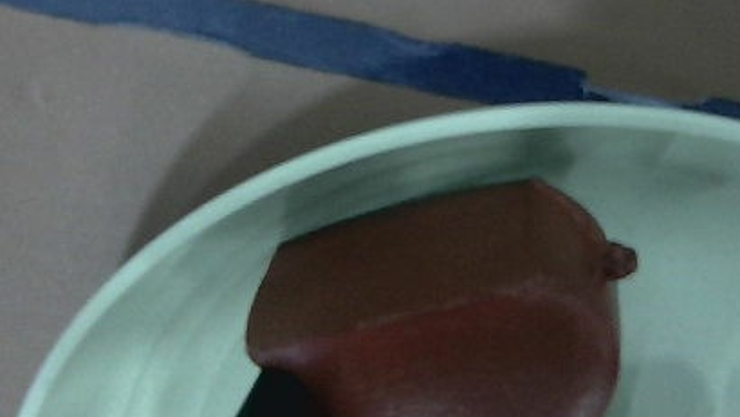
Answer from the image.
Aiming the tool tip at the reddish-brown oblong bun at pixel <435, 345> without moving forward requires 1.7cm left and 2.5cm up.
